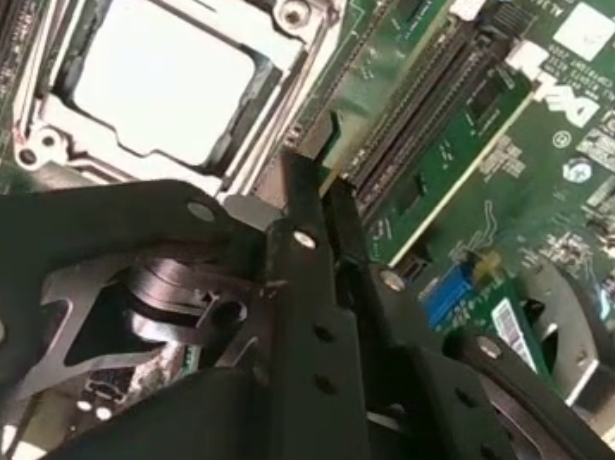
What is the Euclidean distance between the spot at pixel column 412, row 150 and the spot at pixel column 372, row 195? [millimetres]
20
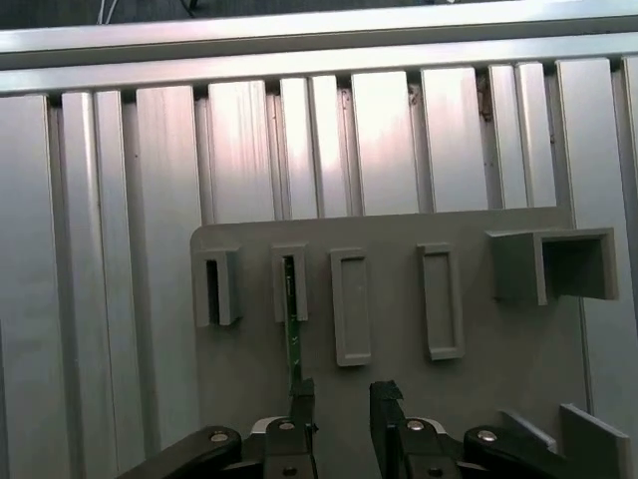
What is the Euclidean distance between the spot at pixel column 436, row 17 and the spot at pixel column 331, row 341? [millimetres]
189
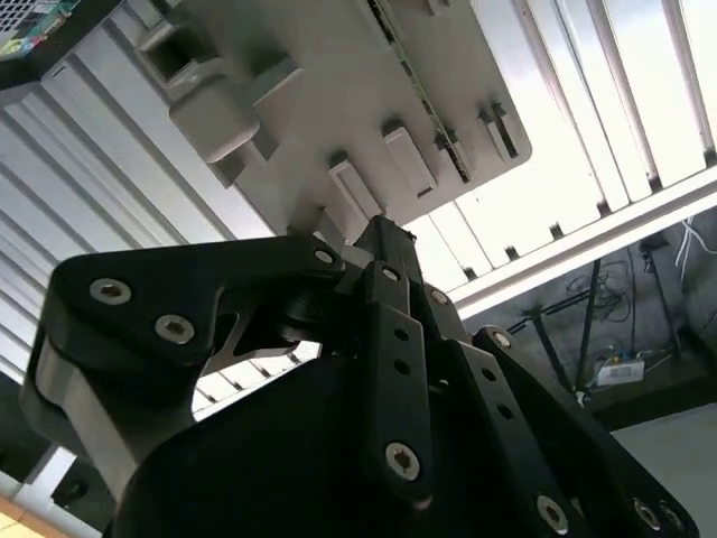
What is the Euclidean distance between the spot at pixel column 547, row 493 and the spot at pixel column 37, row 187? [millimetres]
435
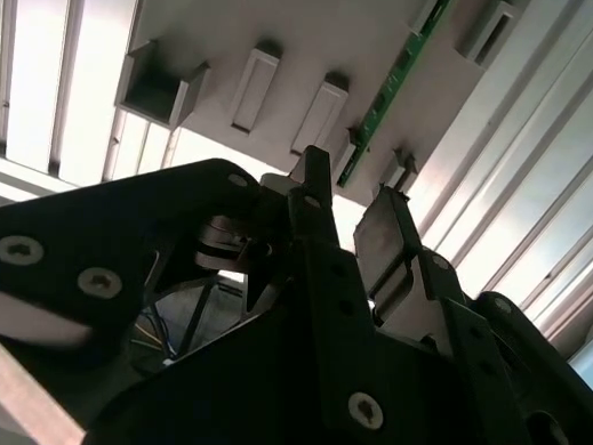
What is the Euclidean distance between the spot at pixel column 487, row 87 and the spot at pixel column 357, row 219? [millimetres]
132
